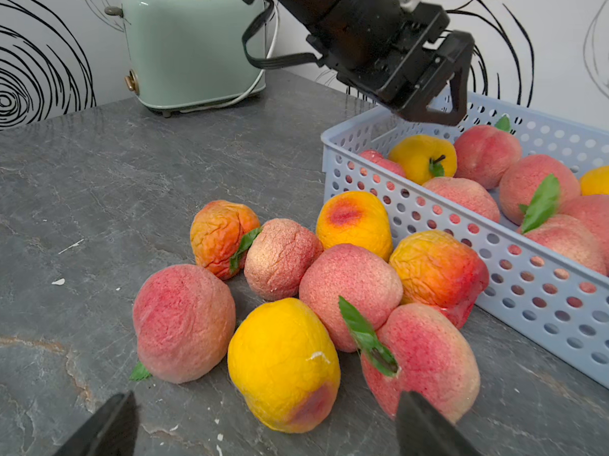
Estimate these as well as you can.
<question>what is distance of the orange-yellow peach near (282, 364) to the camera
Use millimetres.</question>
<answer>about 187 millimetres</answer>
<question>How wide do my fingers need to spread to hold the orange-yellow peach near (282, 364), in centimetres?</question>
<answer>about 5.8 centimetres</answer>
